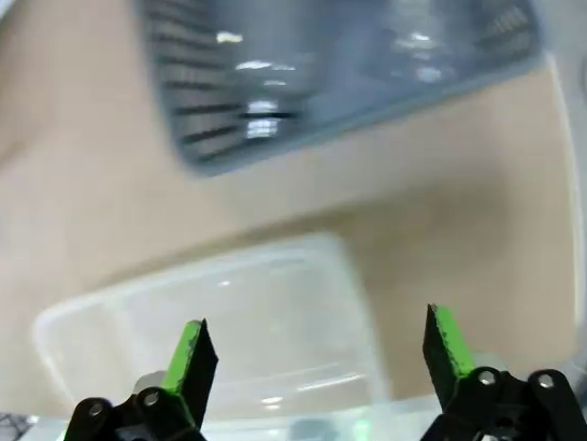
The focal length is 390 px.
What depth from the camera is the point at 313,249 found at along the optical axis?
1.123 ft

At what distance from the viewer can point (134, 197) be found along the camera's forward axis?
14.39 inches

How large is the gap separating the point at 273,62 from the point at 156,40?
0.381 feet

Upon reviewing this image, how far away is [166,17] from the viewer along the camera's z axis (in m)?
0.232

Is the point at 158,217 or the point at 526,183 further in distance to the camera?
the point at 158,217

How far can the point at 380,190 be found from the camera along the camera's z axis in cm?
31.7

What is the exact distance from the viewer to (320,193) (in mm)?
328

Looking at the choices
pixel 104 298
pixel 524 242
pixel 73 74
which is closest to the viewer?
pixel 524 242

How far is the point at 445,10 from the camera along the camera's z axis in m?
0.265

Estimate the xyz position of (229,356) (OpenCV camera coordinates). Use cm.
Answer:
(-6.8, 14.3, 39.2)

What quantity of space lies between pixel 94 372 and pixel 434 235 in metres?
0.453

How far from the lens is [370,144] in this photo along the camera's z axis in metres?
0.309

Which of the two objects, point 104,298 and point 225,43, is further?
point 104,298

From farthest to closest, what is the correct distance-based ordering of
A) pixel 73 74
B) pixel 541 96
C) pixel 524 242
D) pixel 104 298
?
pixel 104 298, pixel 73 74, pixel 524 242, pixel 541 96

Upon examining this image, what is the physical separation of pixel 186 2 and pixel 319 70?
0.400 ft

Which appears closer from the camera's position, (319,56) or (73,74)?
(319,56)

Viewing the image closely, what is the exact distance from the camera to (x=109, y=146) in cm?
35.8

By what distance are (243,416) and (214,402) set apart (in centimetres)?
3.8

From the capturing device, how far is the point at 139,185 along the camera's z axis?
361mm

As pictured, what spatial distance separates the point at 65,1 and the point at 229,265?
34.3 cm

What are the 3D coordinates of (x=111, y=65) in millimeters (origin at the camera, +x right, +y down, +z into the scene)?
(-179, -154, 335)

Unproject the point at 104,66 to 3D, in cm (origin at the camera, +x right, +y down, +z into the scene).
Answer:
(-18.8, -15.4, 33.7)

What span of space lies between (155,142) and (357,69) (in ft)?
0.633
